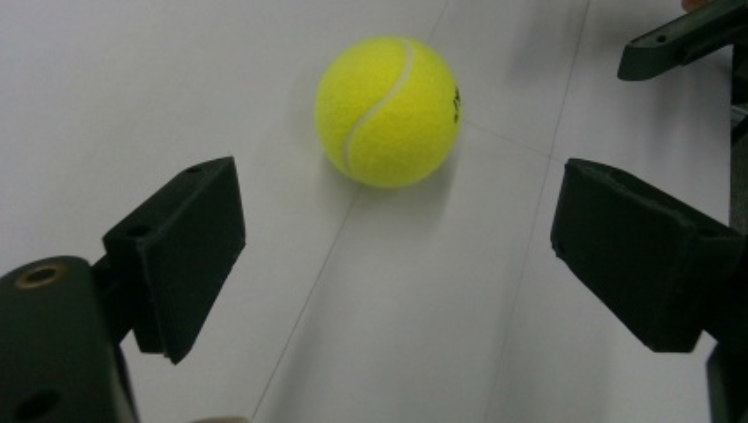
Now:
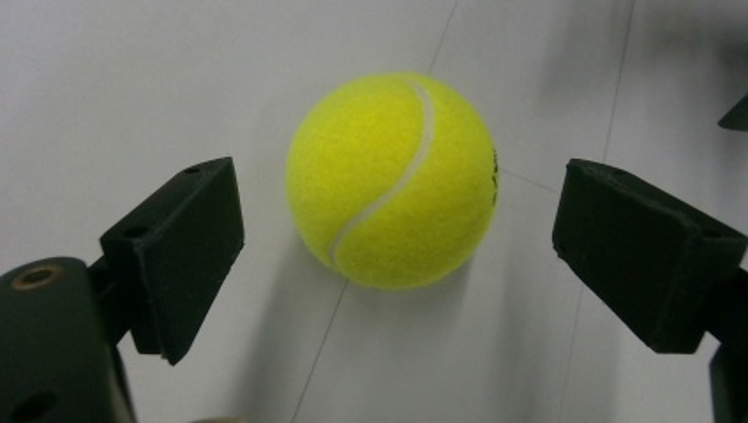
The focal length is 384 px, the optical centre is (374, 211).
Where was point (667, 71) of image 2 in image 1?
[612, 61]
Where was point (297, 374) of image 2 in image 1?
[317, 256]
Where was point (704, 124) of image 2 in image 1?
[641, 100]
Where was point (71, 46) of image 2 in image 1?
[160, 31]
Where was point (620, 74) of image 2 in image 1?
[573, 62]
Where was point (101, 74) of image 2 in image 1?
[180, 50]
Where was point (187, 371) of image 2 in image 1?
hidden
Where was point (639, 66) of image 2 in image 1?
[589, 56]
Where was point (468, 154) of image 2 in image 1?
[436, 81]
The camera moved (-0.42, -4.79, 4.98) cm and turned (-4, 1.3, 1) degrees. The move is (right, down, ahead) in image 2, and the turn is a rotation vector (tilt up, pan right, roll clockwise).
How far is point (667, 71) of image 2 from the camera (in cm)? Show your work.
Match in image 1: (612, 61)
Lens distortion: small
Corrected for the turn = (612, 61) rotated by (4, -1.3, -1) degrees = (604, 27)
Shift in x = 604 - 667 = -63 px
Pixels from centre = 604 - 374 = 230 px
Depth = (focal length * move right - pixels from centre * move ahead) / shift = (384 * (-0.42) - 230 * 4.98) / (-63) = (-161.28 - 1145.4) / (-63) = -1306.68 / (-63) = 20.7 cm
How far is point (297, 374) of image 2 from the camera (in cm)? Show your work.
Match in image 1: (317, 256)
Lens distortion: small
Corrected for the turn = (317, 256) rotated by (4, -1.3, -1) degrees = (309, 230)
Shift in y = 230 - 374 = -144 px
Pixels from centre = 230 - 211 = 19 px
Depth = (focal length * move down - pixels from centre * move ahead) / shift = (384 * (-4.79) - 19 * 4.98) / (-144) = (-1839.36 - 94.62) / (-144) = -1933.98 / (-144) = 13.4 cm
